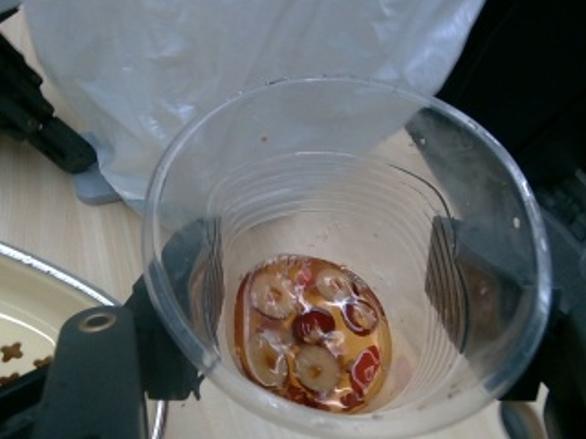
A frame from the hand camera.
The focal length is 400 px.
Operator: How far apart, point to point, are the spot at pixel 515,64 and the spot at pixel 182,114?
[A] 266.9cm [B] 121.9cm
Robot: [B]
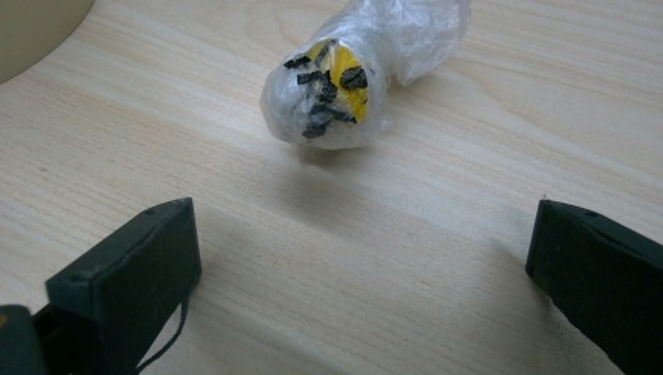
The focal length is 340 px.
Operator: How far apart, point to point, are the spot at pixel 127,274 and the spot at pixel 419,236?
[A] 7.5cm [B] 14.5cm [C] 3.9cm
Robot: [A]
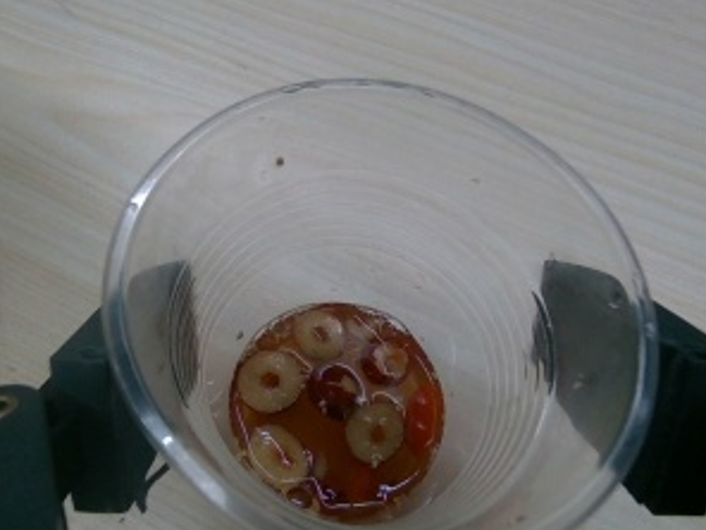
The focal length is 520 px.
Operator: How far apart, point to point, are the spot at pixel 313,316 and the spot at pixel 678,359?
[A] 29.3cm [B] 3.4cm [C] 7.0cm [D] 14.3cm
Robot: [C]
